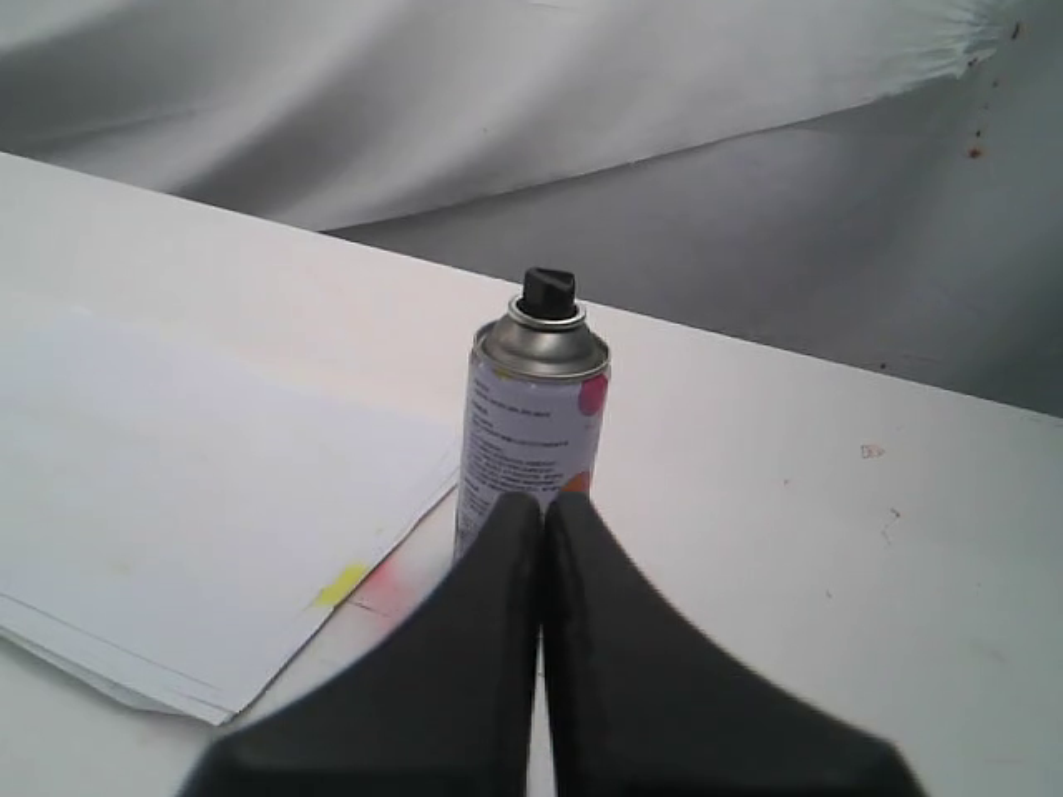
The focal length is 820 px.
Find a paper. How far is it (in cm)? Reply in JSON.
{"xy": [186, 498], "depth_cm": 42.3}
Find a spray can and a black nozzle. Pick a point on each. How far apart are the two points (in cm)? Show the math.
Spray can: pixel (537, 361), depth ≈ 31.9 cm
Black nozzle: pixel (548, 299), depth ≈ 32.1 cm
Gap across the image ≈ 2.5 cm
Depth gap = 32.1 - 31.9 = 0.2 cm
Straight-line distance = sqrt(gap across the image^2 + depth gap^2) = sqrt(2.5^2 + 0.2^2) = 2.5 cm
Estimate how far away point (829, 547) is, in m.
0.461
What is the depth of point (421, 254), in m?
1.065
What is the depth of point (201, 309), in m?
0.621
